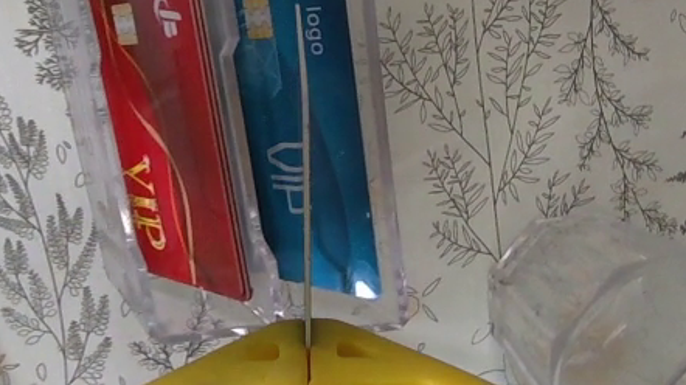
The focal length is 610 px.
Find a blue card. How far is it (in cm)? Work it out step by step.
Position in the image: (345, 250)
Edges: (248, 145), (361, 131)
Apparent span = sqrt((361 - 248)^2 + (145 - 131)^2) = 114 px
Actual span: about 2.9 cm
Depth = focal length * actual span / apparent span = 610 * 2.9 / 114 = 15.5 cm
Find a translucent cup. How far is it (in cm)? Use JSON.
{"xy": [652, 343], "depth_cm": 15.1}
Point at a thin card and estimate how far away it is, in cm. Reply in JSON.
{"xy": [148, 20], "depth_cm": 15.4}
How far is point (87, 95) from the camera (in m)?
0.191
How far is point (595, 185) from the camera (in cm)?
22.9
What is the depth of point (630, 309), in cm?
16.5
